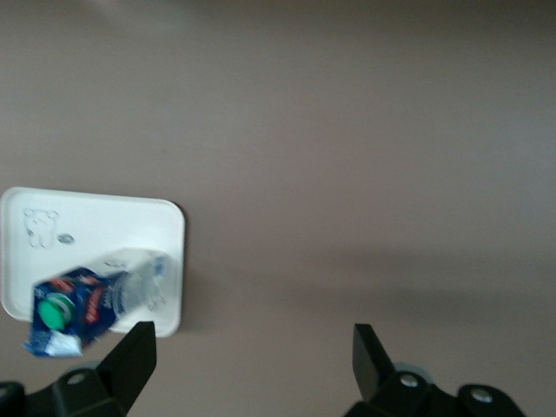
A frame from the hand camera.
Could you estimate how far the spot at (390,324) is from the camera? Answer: About 52 cm.
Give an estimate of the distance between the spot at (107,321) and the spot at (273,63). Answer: Around 42 cm.
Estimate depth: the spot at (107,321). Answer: 41 cm.
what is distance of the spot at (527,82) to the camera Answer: Maybe 47 cm.
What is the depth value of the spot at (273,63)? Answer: I'd estimate 50 cm.
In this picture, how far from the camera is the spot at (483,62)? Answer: Looks like 47 cm.
